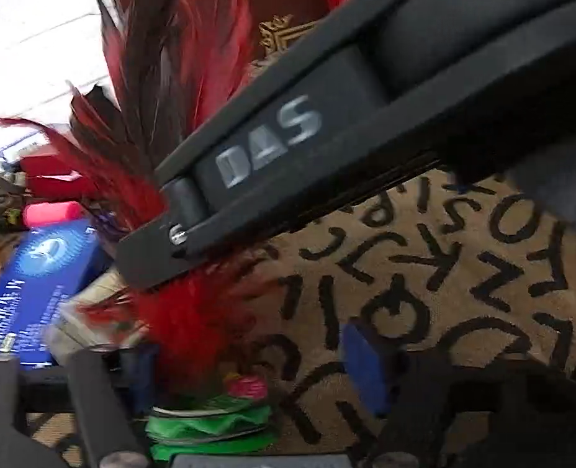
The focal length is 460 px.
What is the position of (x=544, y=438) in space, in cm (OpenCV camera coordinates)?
(4.1, 3.2, 6.1)

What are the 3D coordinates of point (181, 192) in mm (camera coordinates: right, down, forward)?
(-18, -7, 77)

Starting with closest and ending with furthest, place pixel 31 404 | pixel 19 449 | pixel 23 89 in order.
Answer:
pixel 19 449, pixel 31 404, pixel 23 89

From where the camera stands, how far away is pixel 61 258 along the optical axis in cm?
18.1

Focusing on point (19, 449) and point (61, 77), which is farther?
point (61, 77)

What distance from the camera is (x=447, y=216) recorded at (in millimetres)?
157

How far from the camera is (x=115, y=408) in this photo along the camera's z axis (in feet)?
0.249

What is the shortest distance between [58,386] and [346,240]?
0.105 metres

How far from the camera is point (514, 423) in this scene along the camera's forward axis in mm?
67

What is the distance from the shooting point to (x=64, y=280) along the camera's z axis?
0.548 feet

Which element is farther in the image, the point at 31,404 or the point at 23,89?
the point at 23,89

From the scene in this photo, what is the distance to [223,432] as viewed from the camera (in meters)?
0.103

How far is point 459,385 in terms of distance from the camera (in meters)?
0.086

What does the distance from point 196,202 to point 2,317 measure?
127 millimetres

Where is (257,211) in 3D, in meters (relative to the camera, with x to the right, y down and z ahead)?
(-0.004, -0.003, 0.065)

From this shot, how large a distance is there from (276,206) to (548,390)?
6.7cm

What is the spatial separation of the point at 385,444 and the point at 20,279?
6.52 inches

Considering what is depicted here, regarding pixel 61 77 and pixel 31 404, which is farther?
pixel 61 77

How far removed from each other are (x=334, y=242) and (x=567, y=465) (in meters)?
0.114

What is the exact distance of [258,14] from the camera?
18.54 inches

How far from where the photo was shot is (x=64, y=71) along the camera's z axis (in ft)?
1.282

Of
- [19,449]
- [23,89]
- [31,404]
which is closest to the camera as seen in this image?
[19,449]
